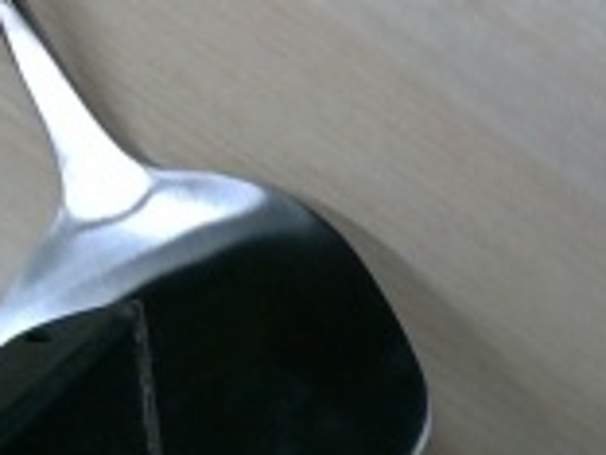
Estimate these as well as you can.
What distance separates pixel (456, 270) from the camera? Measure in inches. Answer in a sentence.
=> The estimated depth of pixel (456, 270) from the camera is 6.5 in.
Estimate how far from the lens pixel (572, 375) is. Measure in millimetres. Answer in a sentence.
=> The camera is separated from pixel (572, 375) by 158 mm.
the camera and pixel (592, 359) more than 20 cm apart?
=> Nope
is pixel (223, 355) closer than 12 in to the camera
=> Yep
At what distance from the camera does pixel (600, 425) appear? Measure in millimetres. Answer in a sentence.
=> The estimated depth of pixel (600, 425) from the camera is 155 mm.
